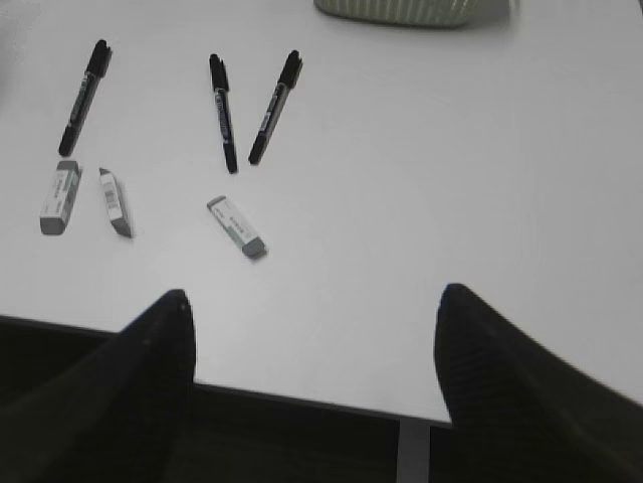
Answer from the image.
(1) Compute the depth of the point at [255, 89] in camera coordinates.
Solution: Approximately 45.7 cm
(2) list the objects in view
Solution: black markers, small eraser-like blocks, part of a basket, table
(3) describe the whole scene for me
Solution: A white table seen from above holds three black markers and three small eraser-like blocks, all toward the left. Part of a greyish basket shows at the top edge, and the right side of the table is mostly clear. Two dark, blurry gripper fingers reach in from the bottom corners.
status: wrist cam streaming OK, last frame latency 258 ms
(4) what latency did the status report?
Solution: 258 ms
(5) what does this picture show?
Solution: A gripper's view of a white tabletop with some markers, small eraser-like blocks and the edge of a basket.
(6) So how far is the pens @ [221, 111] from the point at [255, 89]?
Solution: Approximately 4.6 cm
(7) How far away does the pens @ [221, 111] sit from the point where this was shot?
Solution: Approximately 43.0 cm
